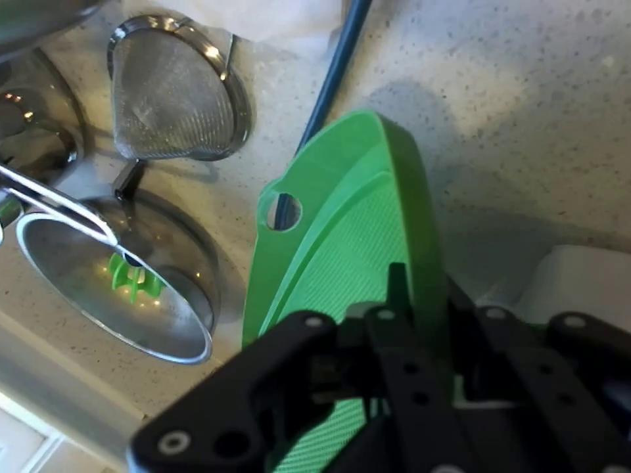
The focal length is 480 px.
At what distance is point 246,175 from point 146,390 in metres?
0.349

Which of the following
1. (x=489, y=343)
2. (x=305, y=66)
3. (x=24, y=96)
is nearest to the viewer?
(x=489, y=343)

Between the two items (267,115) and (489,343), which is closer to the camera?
(489,343)

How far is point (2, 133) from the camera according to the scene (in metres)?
0.319

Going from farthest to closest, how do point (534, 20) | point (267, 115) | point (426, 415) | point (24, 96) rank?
point (24, 96) > point (267, 115) > point (534, 20) > point (426, 415)

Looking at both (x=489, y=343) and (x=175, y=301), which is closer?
(x=489, y=343)

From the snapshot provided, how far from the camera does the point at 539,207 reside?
26.1 centimetres

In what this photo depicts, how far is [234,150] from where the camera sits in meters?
0.314

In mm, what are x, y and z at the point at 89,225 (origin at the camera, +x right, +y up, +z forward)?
(-123, 6, 264)

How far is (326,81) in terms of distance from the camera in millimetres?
250

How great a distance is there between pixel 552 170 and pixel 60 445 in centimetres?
53.3

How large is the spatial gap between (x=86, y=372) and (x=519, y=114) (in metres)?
0.514

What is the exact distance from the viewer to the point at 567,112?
22.0 cm

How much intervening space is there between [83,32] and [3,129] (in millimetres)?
82

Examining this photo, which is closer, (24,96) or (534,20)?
(534,20)

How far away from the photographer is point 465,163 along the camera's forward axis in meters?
0.261

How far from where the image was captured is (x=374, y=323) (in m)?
0.124

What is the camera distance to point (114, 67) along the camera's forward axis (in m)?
0.291

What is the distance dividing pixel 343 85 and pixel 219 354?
423 mm

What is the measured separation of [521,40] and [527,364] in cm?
16.2

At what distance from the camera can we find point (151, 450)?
0.082 metres

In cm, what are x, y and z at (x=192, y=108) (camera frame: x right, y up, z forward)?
(-7.1, 7.5, 28.2)

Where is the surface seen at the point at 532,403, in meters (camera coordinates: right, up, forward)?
(0.041, -0.031, 0.090)
